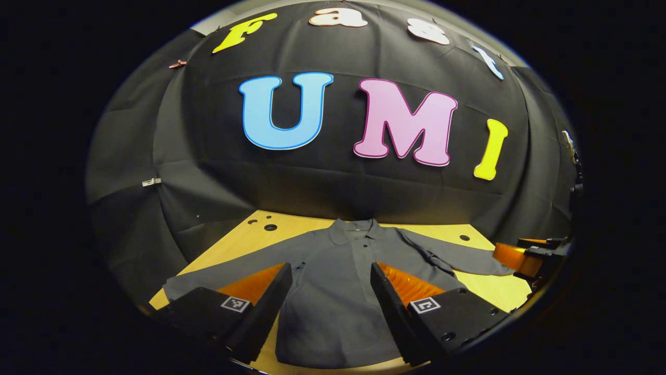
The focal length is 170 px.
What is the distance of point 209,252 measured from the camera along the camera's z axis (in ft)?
1.38

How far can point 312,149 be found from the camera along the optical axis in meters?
0.55

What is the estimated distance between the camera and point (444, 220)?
0.64 m

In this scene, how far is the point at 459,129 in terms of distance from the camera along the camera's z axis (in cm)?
43.3

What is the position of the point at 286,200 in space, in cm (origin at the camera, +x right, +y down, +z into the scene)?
(-19.9, 4.2, 68.8)

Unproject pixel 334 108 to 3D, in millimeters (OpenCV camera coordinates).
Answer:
(5, -302, 475)

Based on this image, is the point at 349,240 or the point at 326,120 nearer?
the point at 326,120

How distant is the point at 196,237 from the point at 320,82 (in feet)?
3.10

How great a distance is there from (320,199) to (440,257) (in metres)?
0.52

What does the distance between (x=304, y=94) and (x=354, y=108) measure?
17.5cm

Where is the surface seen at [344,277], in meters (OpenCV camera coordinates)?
(0.031, 0.260, 0.392)

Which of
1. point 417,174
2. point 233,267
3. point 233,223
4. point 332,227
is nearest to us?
point 233,267

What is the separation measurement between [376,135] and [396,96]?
0.17 metres

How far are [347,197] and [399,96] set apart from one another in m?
0.46

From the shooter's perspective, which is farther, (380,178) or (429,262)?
(380,178)

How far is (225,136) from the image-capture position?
0.54 metres

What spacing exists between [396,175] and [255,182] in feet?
1.84

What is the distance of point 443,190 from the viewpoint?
0.56 meters

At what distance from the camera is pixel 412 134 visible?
482mm

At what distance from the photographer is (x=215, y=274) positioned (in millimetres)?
321

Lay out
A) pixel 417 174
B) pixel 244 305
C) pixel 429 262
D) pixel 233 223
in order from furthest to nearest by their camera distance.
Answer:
pixel 233 223 > pixel 417 174 > pixel 429 262 > pixel 244 305

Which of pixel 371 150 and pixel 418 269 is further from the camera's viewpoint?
pixel 371 150

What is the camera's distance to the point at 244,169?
61.2 cm
